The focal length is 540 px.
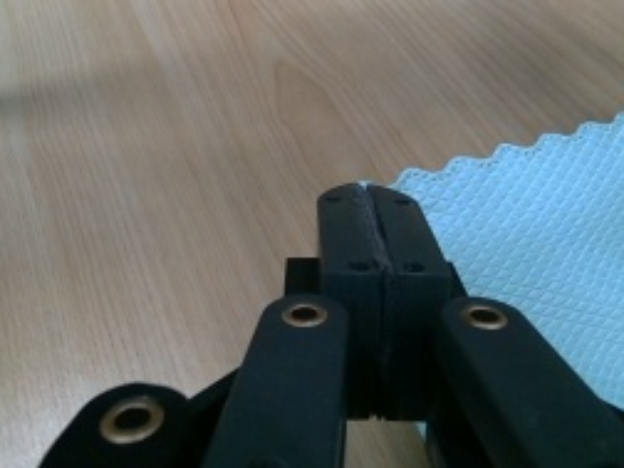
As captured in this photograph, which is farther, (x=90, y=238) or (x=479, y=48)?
(x=479, y=48)

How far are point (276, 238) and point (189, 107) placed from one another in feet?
0.23

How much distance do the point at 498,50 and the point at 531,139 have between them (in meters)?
0.05

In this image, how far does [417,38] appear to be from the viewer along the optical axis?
0.24 m

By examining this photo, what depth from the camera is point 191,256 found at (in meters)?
0.18

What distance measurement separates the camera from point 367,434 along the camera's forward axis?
0.15 m

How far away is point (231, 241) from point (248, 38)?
104mm

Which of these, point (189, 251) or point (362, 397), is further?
point (189, 251)

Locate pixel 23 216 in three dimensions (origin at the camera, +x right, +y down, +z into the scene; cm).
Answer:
(-9.7, -0.6, 18.2)

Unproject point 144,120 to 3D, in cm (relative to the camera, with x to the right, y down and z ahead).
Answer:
(-6.4, -4.4, 20.7)

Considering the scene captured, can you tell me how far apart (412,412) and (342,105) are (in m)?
0.15

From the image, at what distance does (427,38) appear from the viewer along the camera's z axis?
23.9 centimetres

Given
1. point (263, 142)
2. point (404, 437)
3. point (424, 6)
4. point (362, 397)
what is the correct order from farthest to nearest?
point (424, 6)
point (263, 142)
point (404, 437)
point (362, 397)

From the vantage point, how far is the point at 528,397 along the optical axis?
58 millimetres

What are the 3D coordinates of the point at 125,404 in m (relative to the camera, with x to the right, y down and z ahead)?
(-0.021, 0.019, 0.061)

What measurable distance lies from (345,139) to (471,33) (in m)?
0.09

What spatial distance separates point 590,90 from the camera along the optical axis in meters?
0.23

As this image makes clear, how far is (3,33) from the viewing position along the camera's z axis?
230 mm

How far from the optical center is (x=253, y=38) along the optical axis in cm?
23.4

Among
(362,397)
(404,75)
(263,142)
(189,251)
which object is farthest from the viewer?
(404,75)

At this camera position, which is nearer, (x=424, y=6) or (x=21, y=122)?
(x=21, y=122)

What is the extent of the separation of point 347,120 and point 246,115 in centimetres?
4.0

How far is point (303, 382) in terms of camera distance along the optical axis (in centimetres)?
6.0
